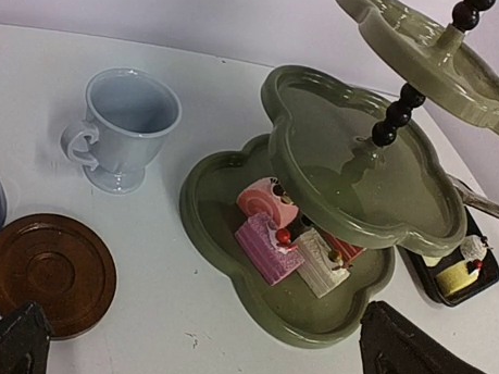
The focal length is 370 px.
Q: If I drag the purple cake located at [276, 262] straight away from the pale mug located at [134, 111], which way does it move in the image, left or right?
A: Right.
Q: Sweeping upward from the bottom border of the picture, would the pink roll cake located at [264, 197] be reached before the pale mug located at [134, 111]?
A: Yes.
Q: If you read the image row by row starting at the bottom edge, which of the pink roll cake located at [264, 197] or the pale mug located at [134, 111] comes up first?
A: The pink roll cake.
Q: Which is horizontally closer to the image's left edge, the pale mug located at [134, 111] or the pink roll cake located at [264, 197]?
A: The pale mug.
